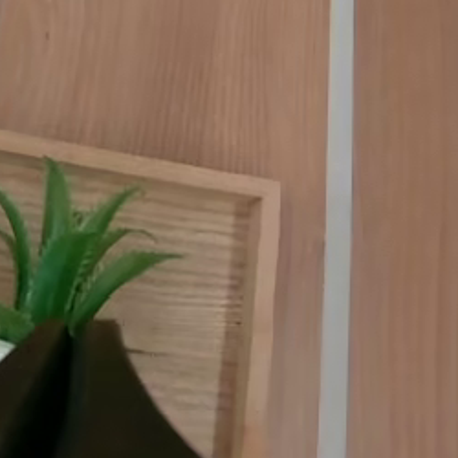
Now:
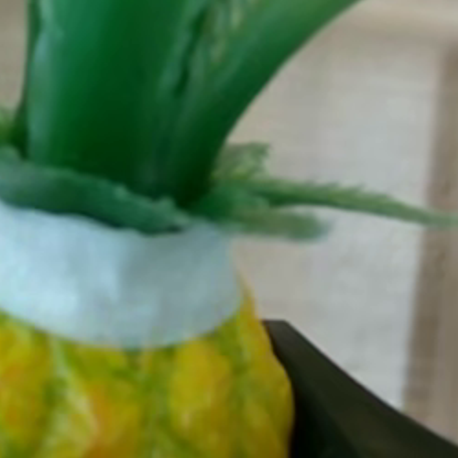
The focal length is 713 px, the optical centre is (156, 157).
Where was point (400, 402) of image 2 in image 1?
[213, 415]
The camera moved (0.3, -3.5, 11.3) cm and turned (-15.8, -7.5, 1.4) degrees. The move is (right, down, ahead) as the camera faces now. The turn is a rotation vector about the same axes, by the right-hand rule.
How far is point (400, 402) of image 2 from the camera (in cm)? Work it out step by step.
In image 1: (213, 415)
Lens distortion: small
Corrected for the turn = (213, 415) rotated by (15.8, 7.5, -1.4) degrees = (307, 208)
Parallax in y = 208 − 402 = -194 px
Pixels from centre = 208 − 157 = 51 px
Depth = (focal length × move down − pixels from centre × move ahead) / parallax = (713 × (-3.5) − 51 × 11.3) / (-194) = (-2495.5 − 576.3) / (-194) = -3071.8 / (-194) = 15.8 cm
